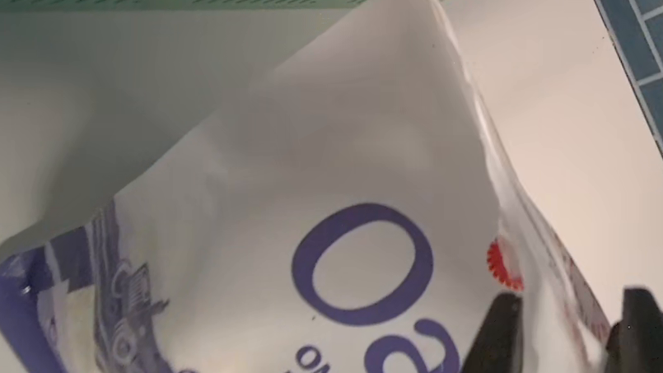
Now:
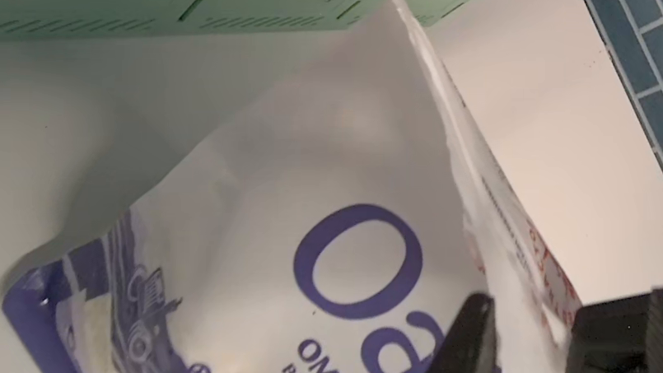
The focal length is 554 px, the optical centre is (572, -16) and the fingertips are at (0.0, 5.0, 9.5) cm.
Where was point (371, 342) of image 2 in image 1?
[376, 351]
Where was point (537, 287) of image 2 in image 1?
[569, 300]
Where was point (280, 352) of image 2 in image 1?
[276, 358]
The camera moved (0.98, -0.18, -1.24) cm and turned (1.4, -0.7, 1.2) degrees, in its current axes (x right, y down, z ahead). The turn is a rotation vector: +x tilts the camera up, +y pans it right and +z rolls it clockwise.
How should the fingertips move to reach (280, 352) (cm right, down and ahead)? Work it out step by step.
In image 1: (276, 358)
Lens distortion: small, but non-square pixels can throw off triangulation
Estimated depth ≈ 15.2 cm
Right of the camera ≈ -8.0 cm
Down from the camera ≈ 9.4 cm
Offset = (right, down, depth) - fingertips = (-8.0, 9.4, 15.2) - (0.0, 5.0, 9.5) = (-8.0, 4.4, 5.7) cm
Would closing now pinch that exact spot? no
